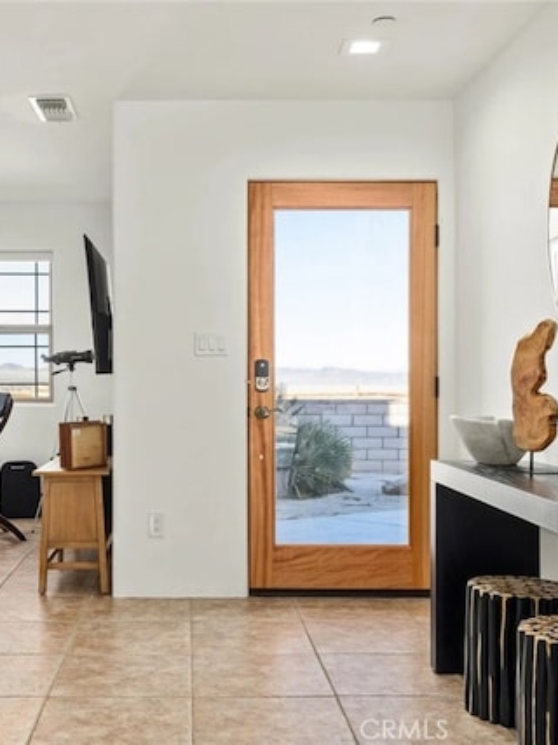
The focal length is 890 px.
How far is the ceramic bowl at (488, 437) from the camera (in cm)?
296.3
